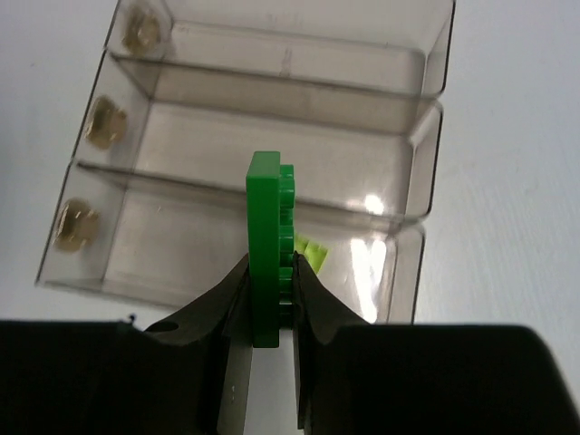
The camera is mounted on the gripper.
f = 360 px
Query: How far from the camera would you say the spot at <526, 168> is?
A) 386 millimetres
B) 269 millimetres
Result: B) 269 millimetres
Query: What's the depth of the spot at <503, 305> in this frame?
A) 66 millimetres
B) 130 millimetres
C) 254 millimetres
Result: C) 254 millimetres
Query: Tell me the distance from the viewpoint to the spot at <217, 123>.
A) 609 millimetres
B) 1269 millimetres
C) 2644 millimetres
D) 292 millimetres
Result: D) 292 millimetres
